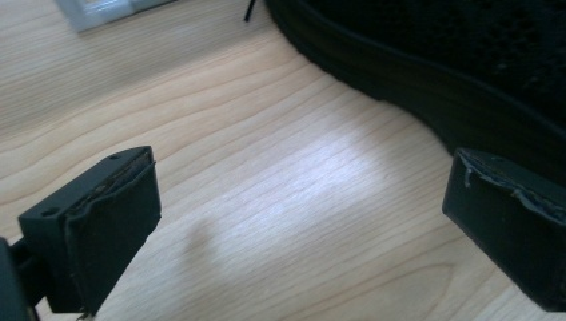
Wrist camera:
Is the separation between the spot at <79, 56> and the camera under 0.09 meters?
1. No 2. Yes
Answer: 1.
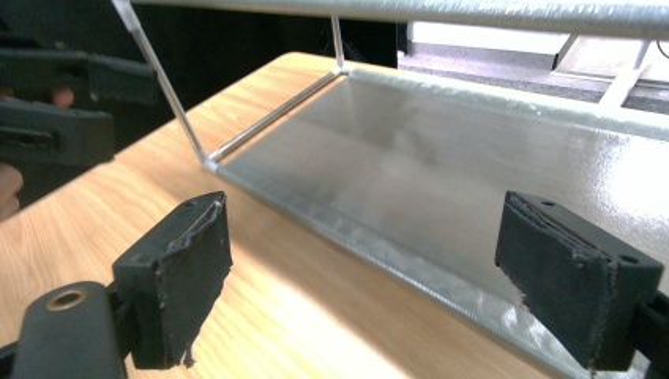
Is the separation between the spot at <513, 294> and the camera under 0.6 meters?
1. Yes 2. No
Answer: 1.
